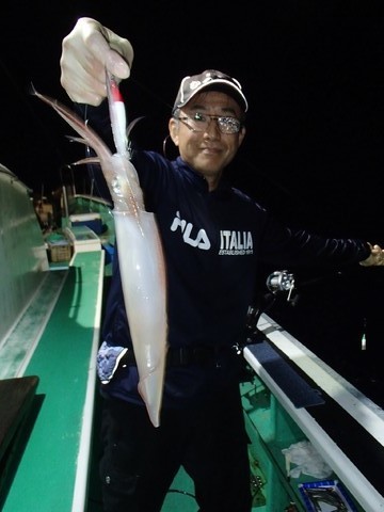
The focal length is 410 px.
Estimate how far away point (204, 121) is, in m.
0.968
